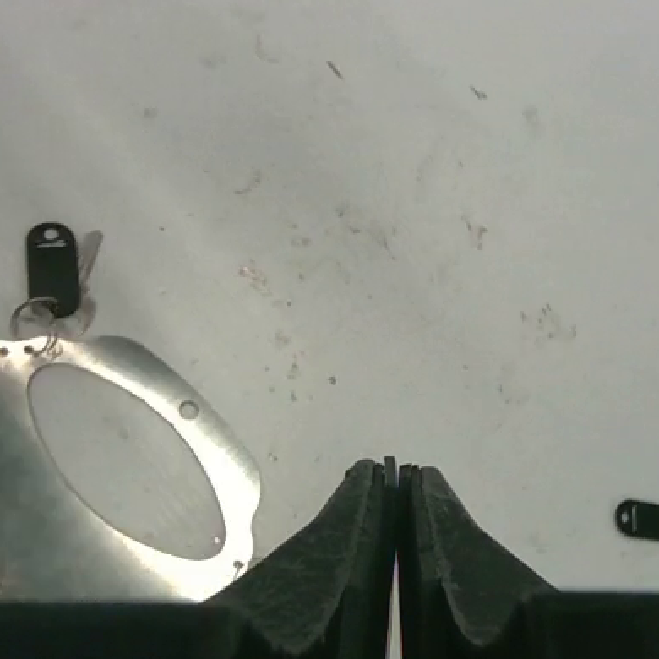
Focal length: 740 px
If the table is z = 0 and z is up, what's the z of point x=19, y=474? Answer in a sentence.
It's 0.0cm up.

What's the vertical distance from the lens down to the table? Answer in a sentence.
It's 35.4cm up.

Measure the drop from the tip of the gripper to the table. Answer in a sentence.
The drop is 21.4cm.

